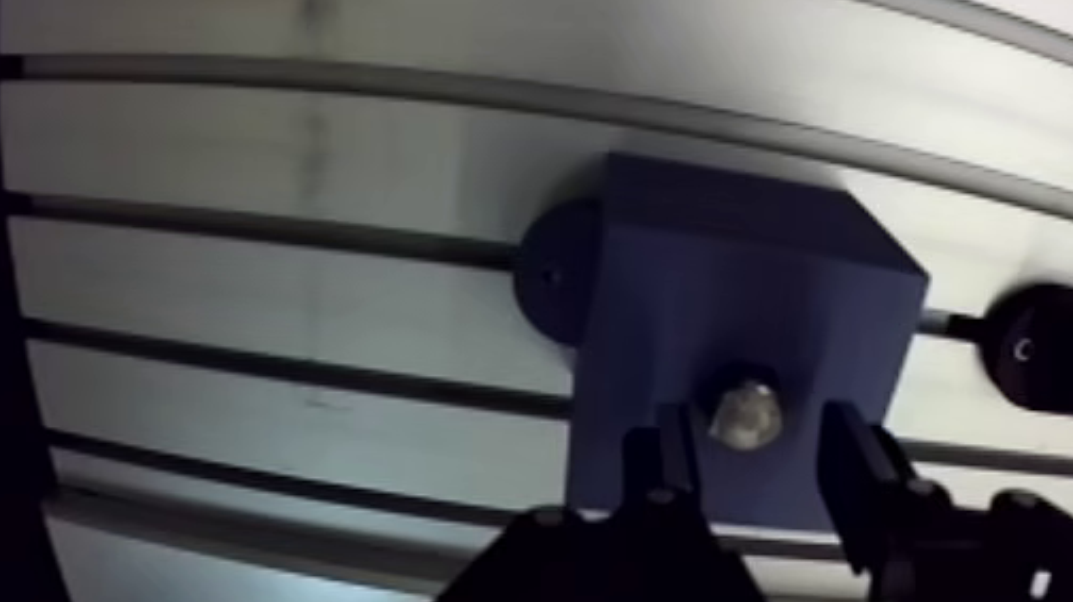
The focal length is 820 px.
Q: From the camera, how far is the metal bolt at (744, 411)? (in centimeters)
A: 18.1 centimeters
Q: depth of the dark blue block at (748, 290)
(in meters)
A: 0.178 meters
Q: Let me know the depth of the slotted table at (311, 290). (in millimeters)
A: 250 millimeters
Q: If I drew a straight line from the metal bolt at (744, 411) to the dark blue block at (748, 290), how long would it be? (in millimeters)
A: 27 millimeters
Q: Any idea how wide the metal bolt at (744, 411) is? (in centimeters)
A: 1.6 centimeters
